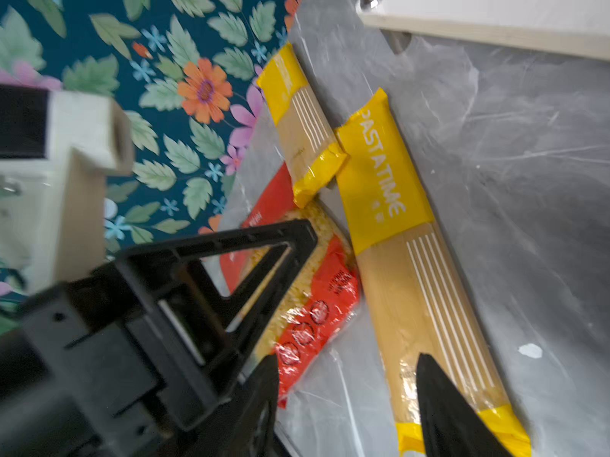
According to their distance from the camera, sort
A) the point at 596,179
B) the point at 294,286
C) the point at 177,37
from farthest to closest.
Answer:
the point at 177,37 > the point at 294,286 > the point at 596,179

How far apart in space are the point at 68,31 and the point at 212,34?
196 millimetres

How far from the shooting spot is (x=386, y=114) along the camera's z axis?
265mm

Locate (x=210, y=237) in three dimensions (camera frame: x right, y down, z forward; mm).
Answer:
(-38, 3, 115)

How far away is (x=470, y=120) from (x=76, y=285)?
0.920ft

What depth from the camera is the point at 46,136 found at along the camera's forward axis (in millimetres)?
122

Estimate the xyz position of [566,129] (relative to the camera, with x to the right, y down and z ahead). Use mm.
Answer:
(196, -70, 161)

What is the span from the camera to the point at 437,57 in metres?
0.252

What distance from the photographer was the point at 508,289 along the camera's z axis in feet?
0.560

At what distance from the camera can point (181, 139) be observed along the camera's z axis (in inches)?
20.23

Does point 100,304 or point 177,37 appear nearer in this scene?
point 100,304

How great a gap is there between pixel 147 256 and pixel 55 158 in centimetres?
5.9

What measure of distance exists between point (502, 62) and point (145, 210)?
56.4 centimetres

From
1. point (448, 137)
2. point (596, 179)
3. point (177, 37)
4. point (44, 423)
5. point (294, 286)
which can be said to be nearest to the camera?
point (44, 423)

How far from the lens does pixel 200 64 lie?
0.496 metres

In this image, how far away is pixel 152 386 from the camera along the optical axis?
101mm

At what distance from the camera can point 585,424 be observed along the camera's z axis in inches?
5.16

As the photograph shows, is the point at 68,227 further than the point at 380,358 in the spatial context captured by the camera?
No

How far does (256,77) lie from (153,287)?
557 millimetres

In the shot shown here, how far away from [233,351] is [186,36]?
538mm

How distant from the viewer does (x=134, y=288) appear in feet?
0.329

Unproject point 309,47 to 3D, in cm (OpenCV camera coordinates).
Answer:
(1.1, -28.7, 42.8)

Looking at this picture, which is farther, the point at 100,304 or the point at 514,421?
the point at 514,421
